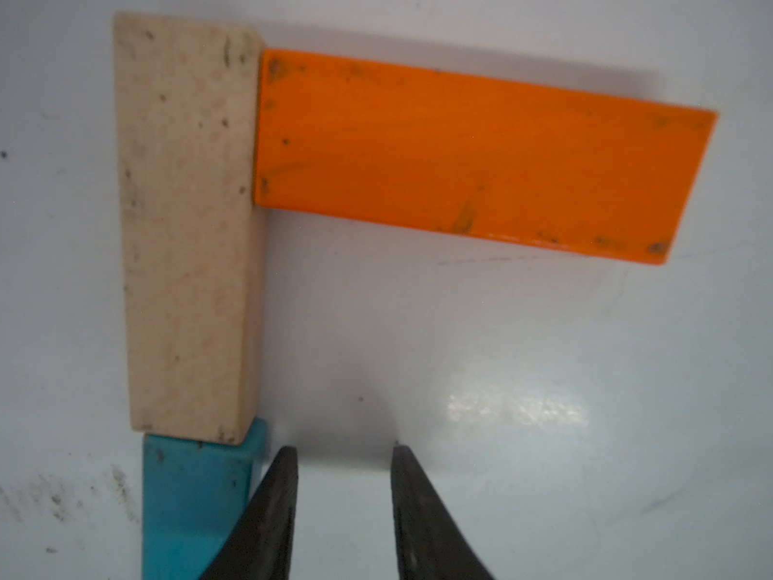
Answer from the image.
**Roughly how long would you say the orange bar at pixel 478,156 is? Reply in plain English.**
close to 8.9 cm

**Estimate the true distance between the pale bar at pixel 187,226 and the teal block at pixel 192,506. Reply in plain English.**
7.1 cm

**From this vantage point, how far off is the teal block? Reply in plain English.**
Roughly 8.8 cm from the viewpoint.

